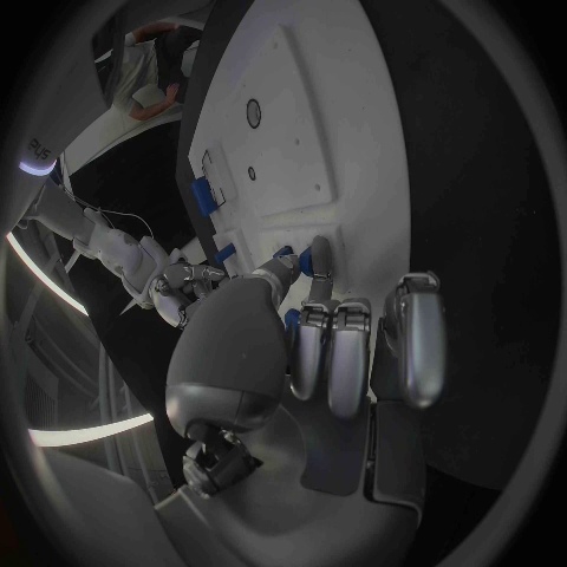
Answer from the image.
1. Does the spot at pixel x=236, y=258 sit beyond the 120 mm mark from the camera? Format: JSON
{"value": true}
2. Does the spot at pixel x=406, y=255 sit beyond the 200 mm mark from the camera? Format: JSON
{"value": false}
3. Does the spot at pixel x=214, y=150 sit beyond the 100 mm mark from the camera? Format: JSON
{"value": true}
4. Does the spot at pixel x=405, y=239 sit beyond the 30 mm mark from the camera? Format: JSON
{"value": true}
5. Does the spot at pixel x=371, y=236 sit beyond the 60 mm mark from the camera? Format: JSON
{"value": true}
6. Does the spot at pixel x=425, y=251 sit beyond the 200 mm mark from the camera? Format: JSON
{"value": false}
